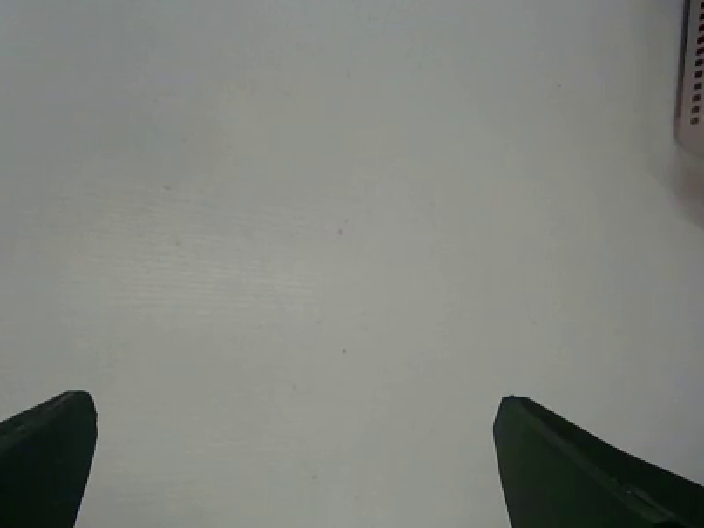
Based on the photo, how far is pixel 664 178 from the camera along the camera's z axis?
0.635m

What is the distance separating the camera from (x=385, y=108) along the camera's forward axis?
413 millimetres

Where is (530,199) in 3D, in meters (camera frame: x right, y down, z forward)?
(0.128, -0.045, 0.504)

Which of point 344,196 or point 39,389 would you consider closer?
point 39,389

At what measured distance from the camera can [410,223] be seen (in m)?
0.425

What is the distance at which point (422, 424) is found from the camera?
1.408 feet

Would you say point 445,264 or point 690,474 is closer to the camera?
point 445,264

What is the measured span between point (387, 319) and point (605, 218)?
253 millimetres

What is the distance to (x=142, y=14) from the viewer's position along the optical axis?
315 millimetres

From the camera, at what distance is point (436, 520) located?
0.436m

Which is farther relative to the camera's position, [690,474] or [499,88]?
[690,474]

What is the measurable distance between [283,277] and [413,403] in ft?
0.414

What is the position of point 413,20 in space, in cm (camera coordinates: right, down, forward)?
(3.7, -14.7, 42.9)

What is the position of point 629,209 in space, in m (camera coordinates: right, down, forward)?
(0.235, -0.045, 0.595)

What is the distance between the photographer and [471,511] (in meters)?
0.459

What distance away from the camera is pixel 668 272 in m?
0.642

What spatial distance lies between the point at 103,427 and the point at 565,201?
1.251 ft

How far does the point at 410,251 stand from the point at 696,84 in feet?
1.213

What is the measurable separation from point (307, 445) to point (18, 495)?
0.894 feet

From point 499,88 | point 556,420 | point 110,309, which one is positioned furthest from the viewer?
point 499,88

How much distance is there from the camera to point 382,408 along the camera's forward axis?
40.7 cm

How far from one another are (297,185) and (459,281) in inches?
5.53

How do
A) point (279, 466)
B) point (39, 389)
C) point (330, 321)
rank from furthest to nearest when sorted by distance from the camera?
1. point (330, 321)
2. point (279, 466)
3. point (39, 389)
